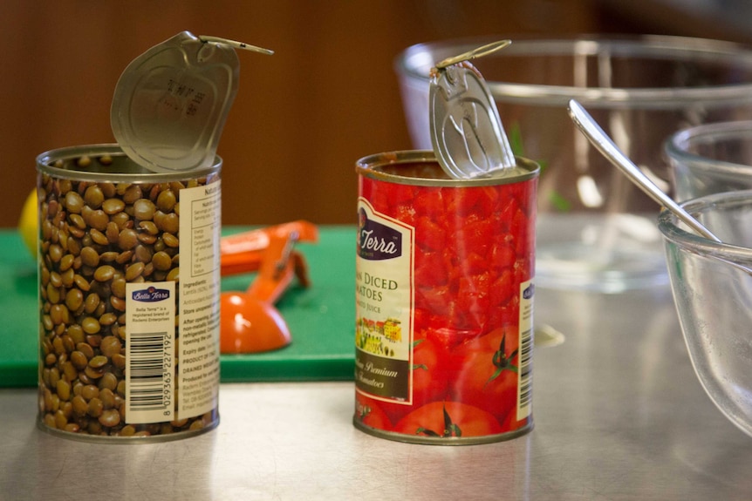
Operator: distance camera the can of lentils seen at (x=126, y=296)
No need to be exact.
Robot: about 65 cm
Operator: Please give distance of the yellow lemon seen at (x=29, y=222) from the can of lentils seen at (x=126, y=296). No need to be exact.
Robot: about 27 cm
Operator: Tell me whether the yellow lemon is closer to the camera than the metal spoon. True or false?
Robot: false
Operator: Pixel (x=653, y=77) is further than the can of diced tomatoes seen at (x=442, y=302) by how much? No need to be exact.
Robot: about 40 cm
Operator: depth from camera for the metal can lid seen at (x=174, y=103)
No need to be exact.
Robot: about 66 cm
